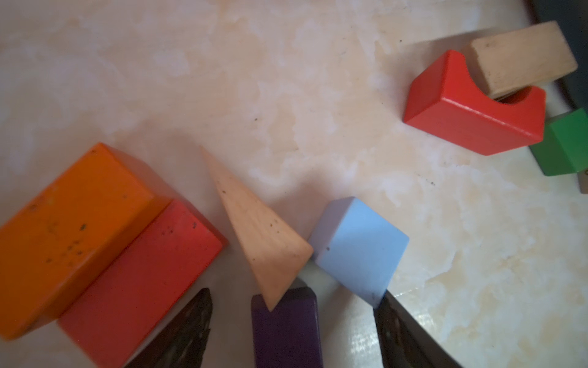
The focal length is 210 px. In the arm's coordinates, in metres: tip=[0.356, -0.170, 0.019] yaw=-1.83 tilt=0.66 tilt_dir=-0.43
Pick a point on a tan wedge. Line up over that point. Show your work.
Tan wedge: at (260, 235)
Spot straight below the gripper: (290, 296)
Offset right in the picture ≈ -0.013 m
Offset up in the picture ≈ 0.026 m
Picture right, in the arm's axes = (cos(yaw), sin(yaw)) = (cos(-1.83), sin(-1.83)) = (-0.256, -0.967)
Picture up, in the arm's axes = (-sin(yaw), cos(yaw)) = (0.967, -0.256)
Move = offset right × picture right + offset up × picture up = -0.013 × (-0.256, -0.967) + 0.026 × (0.967, -0.256) = (0.028, 0.006) m
New position = tip + move = (0.356, -0.170) + (0.028, 0.006) = (0.384, -0.164) m
Distance to move = √(0.028² + 0.006²) = 0.029 m
Lined up to begin with (within 0.02 m)? 0.029 ≥ 0.02, so no
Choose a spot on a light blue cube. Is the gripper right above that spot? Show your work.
Light blue cube: at (359, 245)
Spot straight below the gripper: (290, 296)
Offset right in the picture ≈ 0.026 m
Offset up in the picture ≈ 0.022 m
Picture right, in the arm's axes = (cos(yaw), sin(yaw)) = (cos(-1.83), sin(-1.83)) = (-0.256, -0.967)
Picture up, in the arm's axes = (-sin(yaw), cos(yaw)) = (0.967, -0.256)
Move = offset right × picture right + offset up × picture up = 0.026 × (-0.256, -0.967) + 0.022 × (0.967, -0.256) = (0.015, -0.031) m
New position = tip + move = (0.356, -0.170) + (0.015, -0.031) = (0.371, -0.201) m
Distance to move = √(0.015² + (-0.031)²) = 0.034 m
Lined up (within 0.02 m)? 0.034 ≥ 0.02, so no
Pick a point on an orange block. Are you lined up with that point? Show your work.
Orange block: at (73, 216)
Spot straight below the gripper: (290, 296)
Offset right in the picture ≈ -0.078 m
Offset up in the picture ≈ 0.034 m
Picture right, in the arm's axes = (cos(yaw), sin(yaw)) = (cos(-1.83), sin(-1.83)) = (-0.256, -0.967)
Picture up, in the arm's axes = (-sin(yaw), cos(yaw)) = (0.967, -0.256)
Move = offset right × picture right + offset up × picture up = -0.078 × (-0.256, -0.967) + 0.034 × (0.967, -0.256) = (0.053, 0.067) m
New position = tip + move = (0.356, -0.170) + (0.053, 0.067) = (0.409, -0.103) m
Distance to move = √(0.053² + 0.067²) = 0.085 m
Lined up (within 0.02 m)? 0.085 ≥ 0.02, so no
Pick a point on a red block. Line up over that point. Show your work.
Red block: at (136, 277)
Spot straight below the gripper: (290, 296)
Offset right in the picture ≈ -0.061 m
Offset up in the picture ≈ 0.012 m
Picture right, in the arm's axes = (cos(yaw), sin(yaw)) = (cos(-1.83), sin(-1.83)) = (-0.256, -0.967)
Picture up, in the arm's axes = (-sin(yaw), cos(yaw)) = (0.967, -0.256)
Move = offset right × picture right + offset up × picture up = -0.061 × (-0.256, -0.967) + 0.012 × (0.967, -0.256) = (0.027, 0.056) m
New position = tip + move = (0.356, -0.170) + (0.027, 0.056) = (0.383, -0.114) m
Distance to move = √(0.027² + 0.056²) = 0.062 m
Lined up to begin with (within 0.02 m)? 0.062 ≥ 0.02, so no
